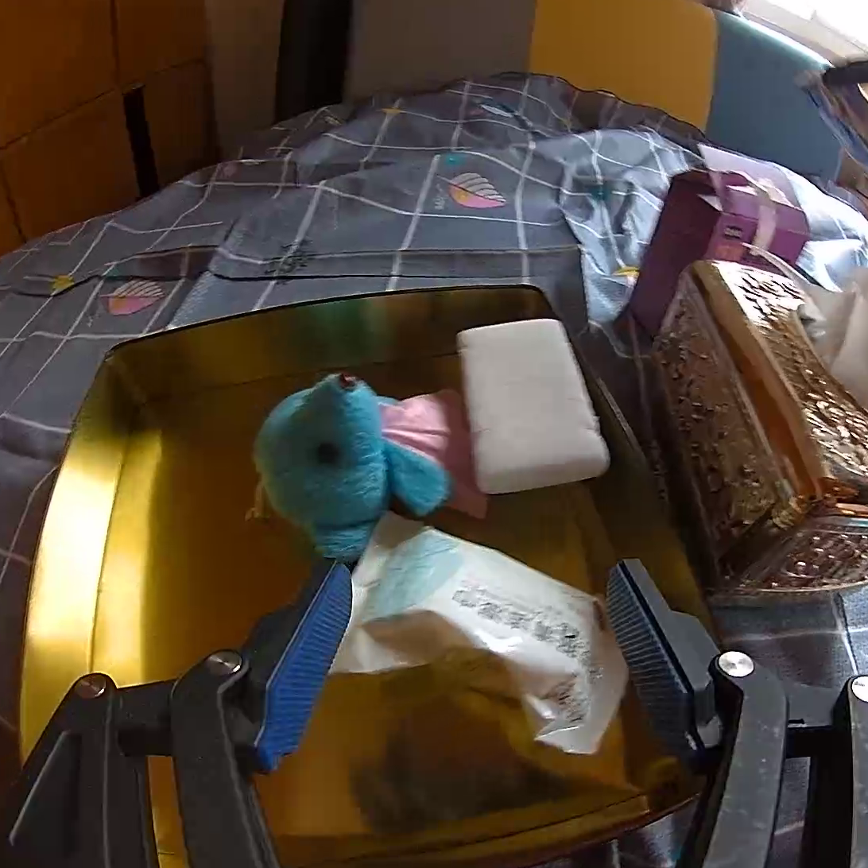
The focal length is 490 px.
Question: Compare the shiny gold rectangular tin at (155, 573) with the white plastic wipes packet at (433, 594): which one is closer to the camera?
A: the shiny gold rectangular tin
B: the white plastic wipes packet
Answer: B

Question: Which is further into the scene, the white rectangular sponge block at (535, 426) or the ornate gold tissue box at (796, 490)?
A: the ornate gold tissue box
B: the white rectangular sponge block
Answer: B

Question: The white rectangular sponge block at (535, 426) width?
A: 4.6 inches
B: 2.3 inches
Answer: B

